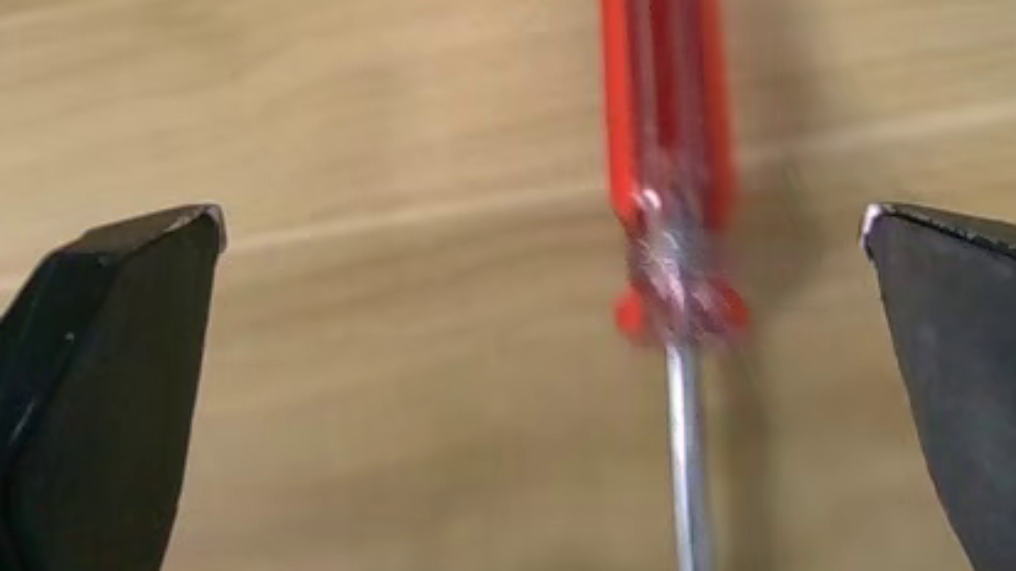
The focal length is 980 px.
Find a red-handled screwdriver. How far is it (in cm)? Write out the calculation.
Location: (667, 107)
Endpoints: (618, 313), (740, 306)
Size in pixels = √((740 − 618)² + (313 − 306)²) = 122 px
True size ≈ 2.2 cm
Depth = focal length × true size ÷ size in pixels = 980 × 2.2 ÷ 122 = 17.7 cm
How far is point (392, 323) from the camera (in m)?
0.19
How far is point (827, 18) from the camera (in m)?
0.19
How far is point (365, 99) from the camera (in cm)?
20.9
